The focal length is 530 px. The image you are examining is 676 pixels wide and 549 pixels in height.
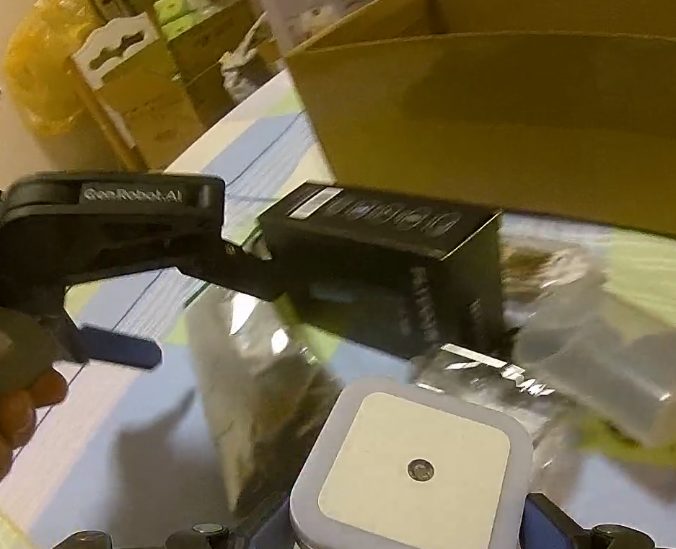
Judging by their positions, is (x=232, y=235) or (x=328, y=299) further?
(x=232, y=235)

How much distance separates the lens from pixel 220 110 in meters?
1.36

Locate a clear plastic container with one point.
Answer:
(620, 374)

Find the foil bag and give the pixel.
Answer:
(252,396)

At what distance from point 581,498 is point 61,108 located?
5.777 feet

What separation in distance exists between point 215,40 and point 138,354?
4.127ft

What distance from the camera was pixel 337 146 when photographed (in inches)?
16.04

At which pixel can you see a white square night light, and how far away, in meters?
(418, 490), 0.110 meters

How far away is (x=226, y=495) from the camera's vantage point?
25.4cm

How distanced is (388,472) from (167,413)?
9.40 inches

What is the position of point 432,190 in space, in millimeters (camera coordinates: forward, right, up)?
(384, 67, 61)

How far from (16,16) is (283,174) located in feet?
5.17

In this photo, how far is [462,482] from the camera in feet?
0.36

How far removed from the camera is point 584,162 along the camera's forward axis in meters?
0.29

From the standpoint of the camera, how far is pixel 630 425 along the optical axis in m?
0.17

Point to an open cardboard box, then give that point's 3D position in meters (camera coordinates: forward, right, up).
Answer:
[555, 115], at (0.283, 0.119, 0.096)

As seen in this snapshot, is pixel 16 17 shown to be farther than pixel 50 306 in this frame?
Yes

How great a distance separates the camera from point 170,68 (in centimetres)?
123.1

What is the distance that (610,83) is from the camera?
0.25 meters

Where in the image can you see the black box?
[389,266]

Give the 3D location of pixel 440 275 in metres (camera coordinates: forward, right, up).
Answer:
(0.227, 0.043, 0.000)

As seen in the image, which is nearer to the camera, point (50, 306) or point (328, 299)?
point (50, 306)
